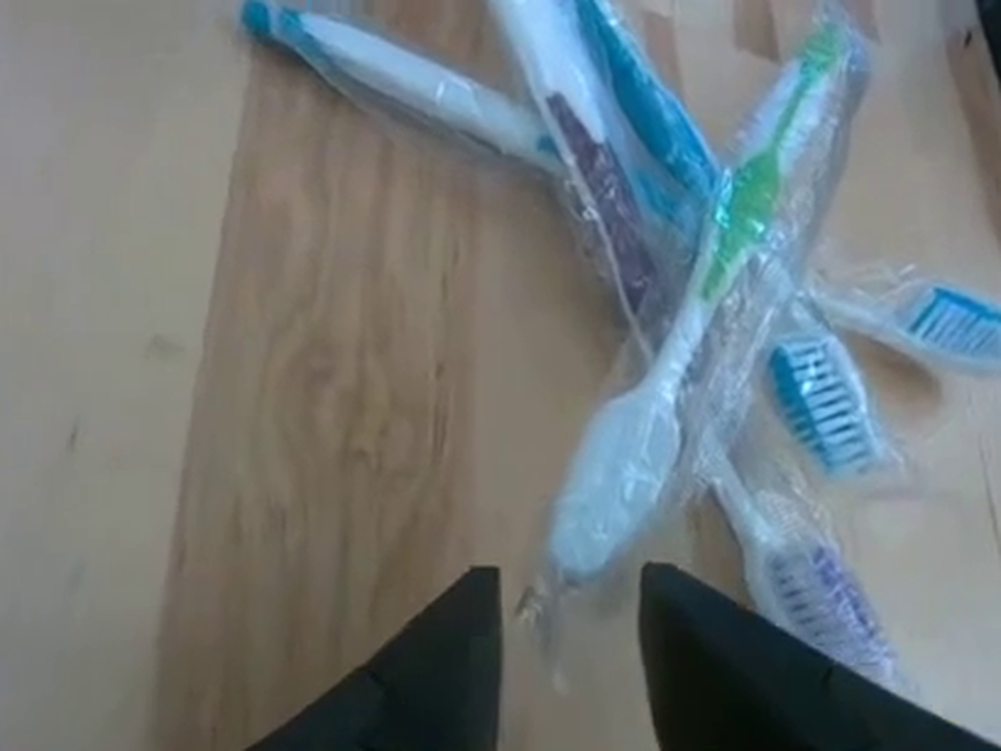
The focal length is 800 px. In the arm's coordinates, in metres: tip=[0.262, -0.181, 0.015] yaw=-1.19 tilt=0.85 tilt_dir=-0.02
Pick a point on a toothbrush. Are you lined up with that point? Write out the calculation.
Toothbrush: pixel (955, 331)
Going straight down, the gripper lands at: (507, 620)
Offset right in the image: about 0.102 m
Offset up in the image: about 0.069 m
Image right, in the arm's axes = (cos(yaw), sin(yaw)) = (cos(-1.19), sin(-1.19)) = (0.372, -0.928)
Image up, in the arm's axes = (-sin(yaw), cos(yaw)) = (0.928, 0.372)
Move = offset right * image right + offset up * image up = 0.102 * (0.372, -0.928) + 0.069 * (0.928, 0.372) = (0.102, -0.069) m
New position = tip + move = (0.262, -0.181) + (0.102, -0.069) = (0.364, -0.250) m
Distance to move = sqrt(0.102^2 + (-0.069)^2) = 0.123 m
Lined up (within 0.02 m)? 0.123 >= 0.02, so no
